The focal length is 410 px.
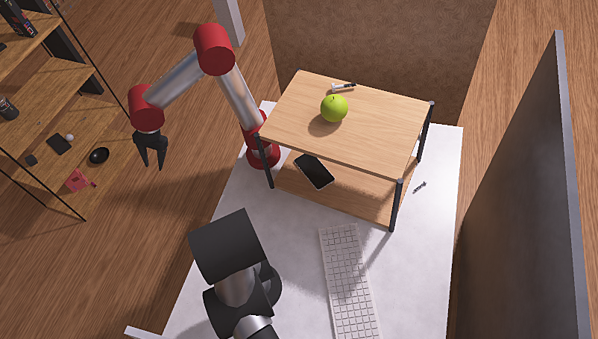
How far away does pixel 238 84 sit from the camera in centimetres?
119.9

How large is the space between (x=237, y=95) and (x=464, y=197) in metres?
1.415

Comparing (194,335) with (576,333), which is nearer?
(576,333)

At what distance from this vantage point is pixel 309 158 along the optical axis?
1.494 m

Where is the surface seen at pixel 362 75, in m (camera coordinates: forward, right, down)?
(1.745, 0.268, -0.394)

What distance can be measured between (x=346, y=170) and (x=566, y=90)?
68.4cm

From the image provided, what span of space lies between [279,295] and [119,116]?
1993 mm

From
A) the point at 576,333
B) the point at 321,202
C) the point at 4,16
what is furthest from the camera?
the point at 4,16

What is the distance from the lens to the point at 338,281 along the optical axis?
1.242m

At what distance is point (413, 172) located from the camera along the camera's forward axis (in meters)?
1.440

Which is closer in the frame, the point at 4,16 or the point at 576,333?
the point at 576,333

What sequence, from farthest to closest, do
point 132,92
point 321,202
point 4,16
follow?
1. point 4,16
2. point 321,202
3. point 132,92

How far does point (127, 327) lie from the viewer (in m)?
1.061

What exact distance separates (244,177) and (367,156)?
0.537 metres

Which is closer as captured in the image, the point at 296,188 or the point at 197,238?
the point at 197,238

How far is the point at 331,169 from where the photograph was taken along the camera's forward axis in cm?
146.7

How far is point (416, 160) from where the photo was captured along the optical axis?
1.452m

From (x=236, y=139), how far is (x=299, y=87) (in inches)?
48.93

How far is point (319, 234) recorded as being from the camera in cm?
133.7

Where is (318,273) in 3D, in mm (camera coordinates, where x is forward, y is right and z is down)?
(1280, 59, 321)

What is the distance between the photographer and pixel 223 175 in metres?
2.362

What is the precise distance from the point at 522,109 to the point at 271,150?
0.842m

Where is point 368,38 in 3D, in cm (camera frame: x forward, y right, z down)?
(158.0, 26.5, -49.8)
